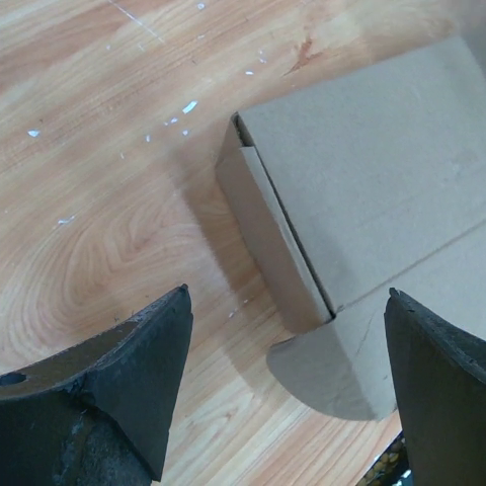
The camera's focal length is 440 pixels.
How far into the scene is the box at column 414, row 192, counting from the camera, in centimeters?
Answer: 19.8 cm.
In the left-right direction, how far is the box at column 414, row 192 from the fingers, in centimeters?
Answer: Right 5.6 cm.
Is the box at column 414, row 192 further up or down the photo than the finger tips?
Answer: Up.
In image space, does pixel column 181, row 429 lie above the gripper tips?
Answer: No.
